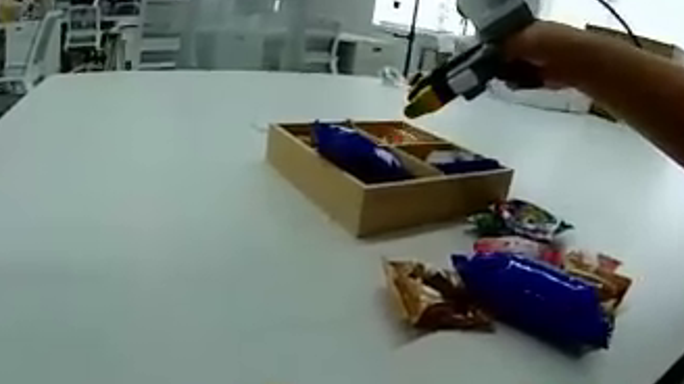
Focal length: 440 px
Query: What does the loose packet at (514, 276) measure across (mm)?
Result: approx. 46mm
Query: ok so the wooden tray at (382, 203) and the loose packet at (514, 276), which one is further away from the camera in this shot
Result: the wooden tray
